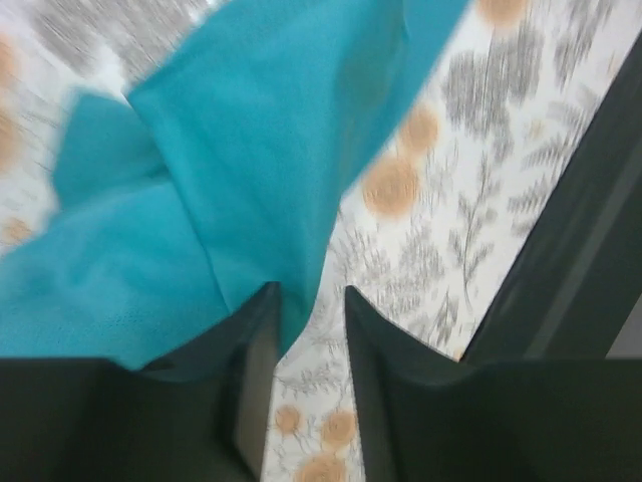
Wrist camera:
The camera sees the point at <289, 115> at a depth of 14.0 centimetres.
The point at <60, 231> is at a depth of 17.5 centimetres.
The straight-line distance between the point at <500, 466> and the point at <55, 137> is 25.3 centimetres.
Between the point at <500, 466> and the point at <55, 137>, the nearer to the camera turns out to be the point at <500, 466>.
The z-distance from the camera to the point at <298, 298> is 15.5 centimetres.
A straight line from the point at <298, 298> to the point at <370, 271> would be 12.0 centimetres long.
